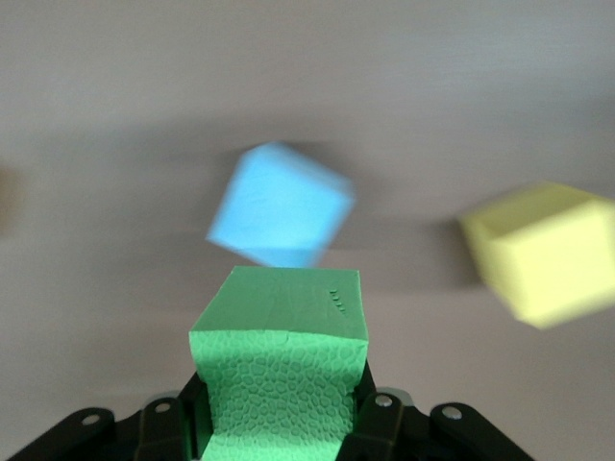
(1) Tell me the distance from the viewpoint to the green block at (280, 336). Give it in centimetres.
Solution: 12.1 centimetres
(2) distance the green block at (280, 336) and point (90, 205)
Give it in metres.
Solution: 0.229 metres
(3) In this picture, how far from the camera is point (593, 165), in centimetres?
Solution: 25.2 centimetres
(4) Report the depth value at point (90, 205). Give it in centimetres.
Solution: 27.9 centimetres
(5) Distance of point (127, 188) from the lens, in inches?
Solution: 10.8 inches
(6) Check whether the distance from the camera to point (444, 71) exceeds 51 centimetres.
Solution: no
